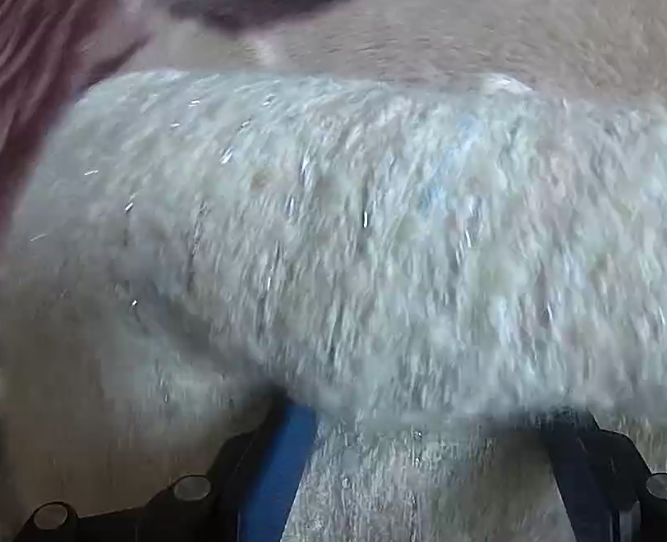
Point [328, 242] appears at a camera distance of 11 centimetres.
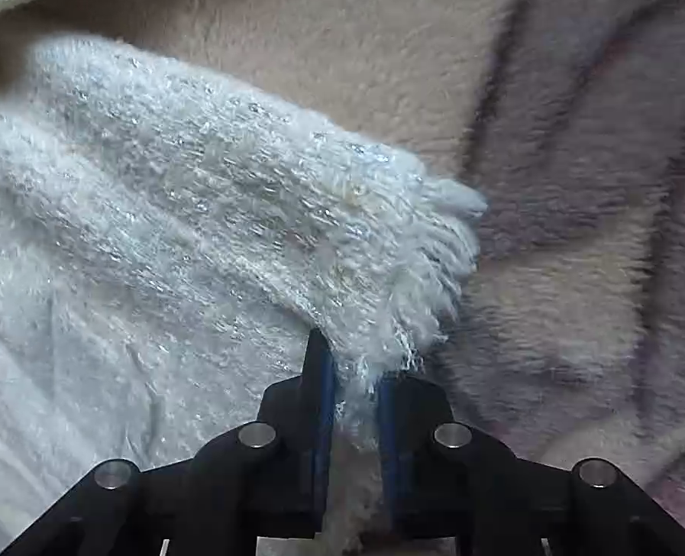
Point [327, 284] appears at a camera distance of 10 centimetres.
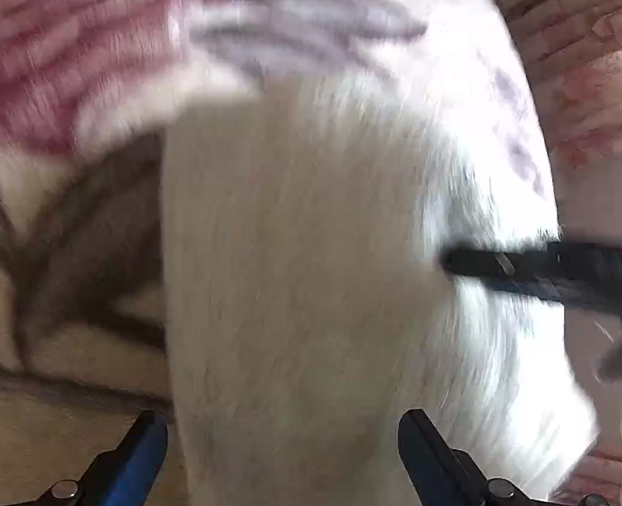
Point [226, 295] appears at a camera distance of 15 centimetres.
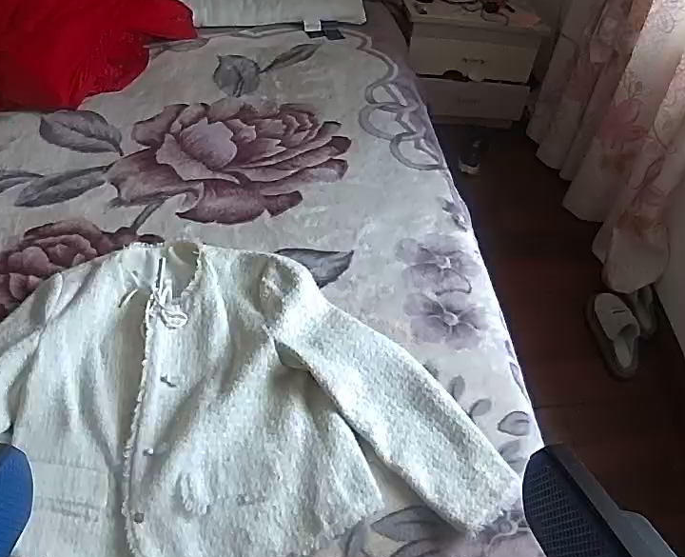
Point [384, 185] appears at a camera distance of 108 centimetres.
